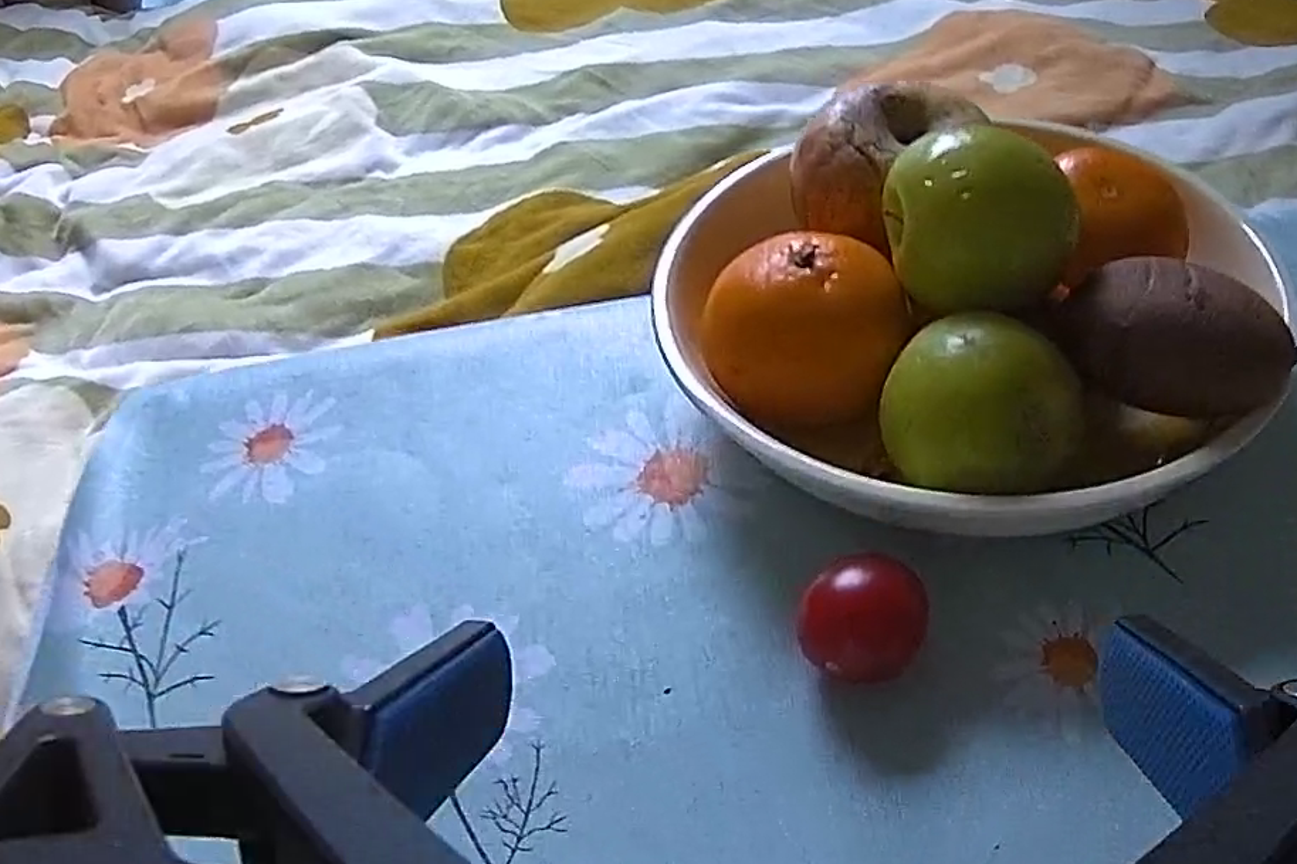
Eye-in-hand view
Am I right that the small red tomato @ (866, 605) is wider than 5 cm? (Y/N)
N

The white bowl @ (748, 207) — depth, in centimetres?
approx. 36.3 cm

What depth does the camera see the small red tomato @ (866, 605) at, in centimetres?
approx. 24.6 cm

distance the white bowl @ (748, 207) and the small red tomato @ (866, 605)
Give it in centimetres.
approx. 16.7 cm

